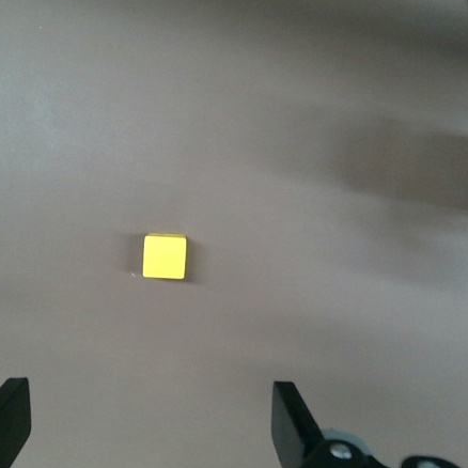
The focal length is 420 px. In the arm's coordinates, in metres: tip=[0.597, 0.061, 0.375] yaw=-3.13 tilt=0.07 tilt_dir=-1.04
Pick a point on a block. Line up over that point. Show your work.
Block: at (165, 256)
Spot straight below the gripper: (179, 277)
Error right in the image ≈ -0.017 m
Error up in the image ≈ 0.024 m
Image right, in the arm's axes = (cos(yaw), sin(yaw)) = (cos(-3.13), sin(-3.13)) = (-1.000, -0.012)
Image up, in the arm's axes = (-sin(yaw), cos(yaw)) = (0.012, -1.000)
Move = error right × image right + error up × image up = -0.017 × (-1.000, -0.012) + 0.024 × (0.012, -1.000) = (0.017, -0.024) m
New position = tip + move = (0.597, 0.061) + (0.017, -0.024) = (0.614, 0.037) m
Distance to move = √(0.017² + (-0.024)²) = 0.029 m
Lined up to begin with (within 0.02 m)? 0.029 ≥ 0.02, so no
